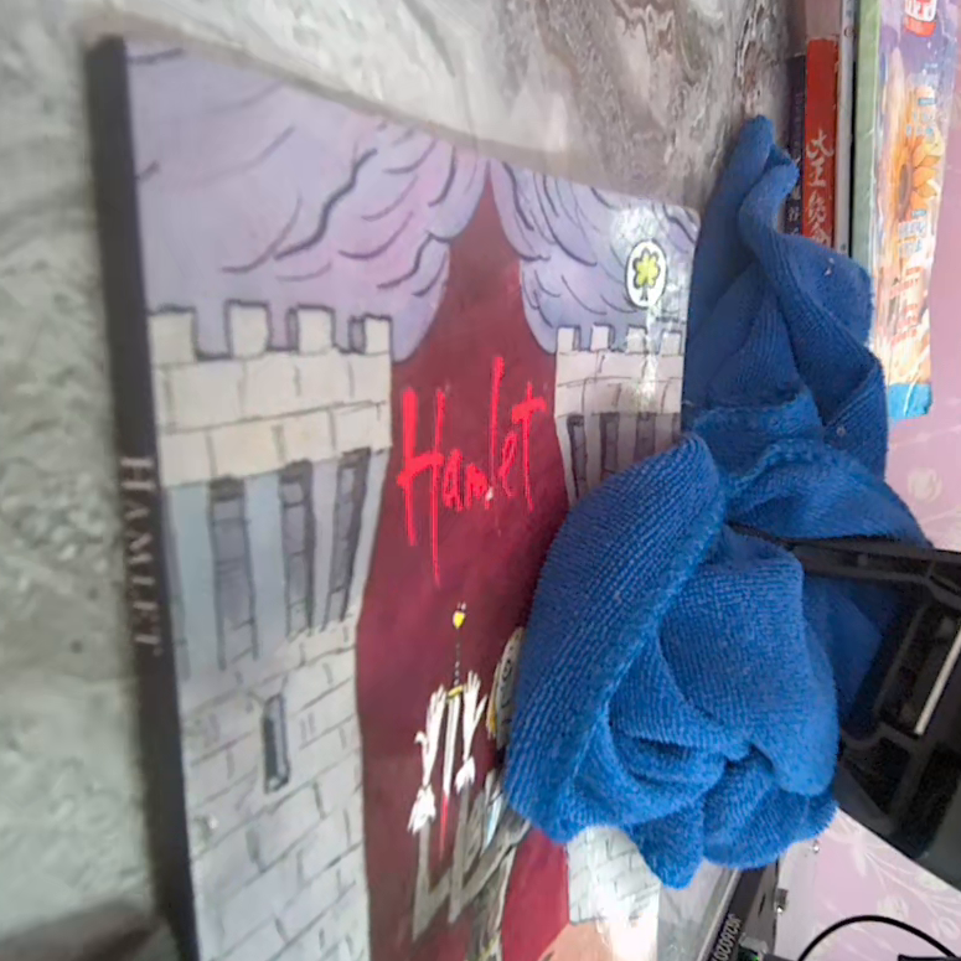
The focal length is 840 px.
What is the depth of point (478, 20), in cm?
14.4
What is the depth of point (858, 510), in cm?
21.3
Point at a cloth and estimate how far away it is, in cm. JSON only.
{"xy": [693, 668], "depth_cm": 16.8}
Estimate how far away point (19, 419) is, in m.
0.078
